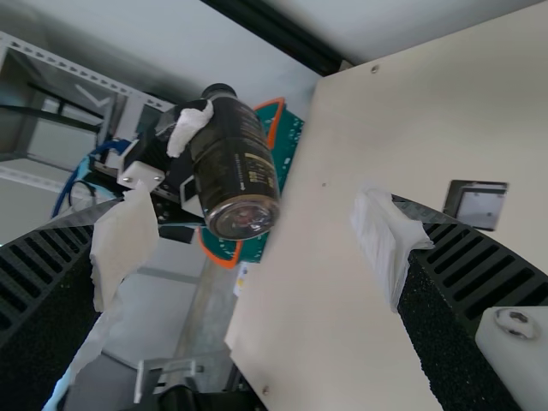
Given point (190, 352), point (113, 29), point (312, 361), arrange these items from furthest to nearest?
point (190, 352) → point (113, 29) → point (312, 361)

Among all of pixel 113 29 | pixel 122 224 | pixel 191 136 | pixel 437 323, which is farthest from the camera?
pixel 113 29

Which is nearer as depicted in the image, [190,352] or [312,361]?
[312,361]

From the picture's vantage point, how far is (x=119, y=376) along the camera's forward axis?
1526 millimetres

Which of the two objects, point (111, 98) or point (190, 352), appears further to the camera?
point (190, 352)

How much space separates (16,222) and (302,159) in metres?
2.275

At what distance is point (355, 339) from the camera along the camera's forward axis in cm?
42.7

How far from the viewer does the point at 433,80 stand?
1.409 feet

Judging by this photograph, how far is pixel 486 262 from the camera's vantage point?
74 mm

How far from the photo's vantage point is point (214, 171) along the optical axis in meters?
0.278

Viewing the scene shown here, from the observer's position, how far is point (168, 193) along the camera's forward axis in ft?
1.217

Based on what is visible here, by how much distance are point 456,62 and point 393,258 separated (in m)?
0.416

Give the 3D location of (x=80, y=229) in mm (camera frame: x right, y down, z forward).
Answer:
(-51, 6, 88)

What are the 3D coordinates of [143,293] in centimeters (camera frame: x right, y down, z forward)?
(-107.9, 72.3, 275.2)

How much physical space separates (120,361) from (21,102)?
3.859 ft

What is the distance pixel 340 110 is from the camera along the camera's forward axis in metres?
0.585

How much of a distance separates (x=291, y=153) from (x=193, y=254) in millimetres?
2385

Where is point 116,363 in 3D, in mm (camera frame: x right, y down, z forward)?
(-728, 730, 1536)

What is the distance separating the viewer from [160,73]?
113.7cm

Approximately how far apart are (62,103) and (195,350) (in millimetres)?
2041

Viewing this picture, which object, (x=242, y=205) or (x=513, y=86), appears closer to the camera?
(x=242, y=205)

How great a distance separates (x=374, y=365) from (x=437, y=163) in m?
0.249

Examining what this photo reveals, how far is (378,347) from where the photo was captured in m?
0.397
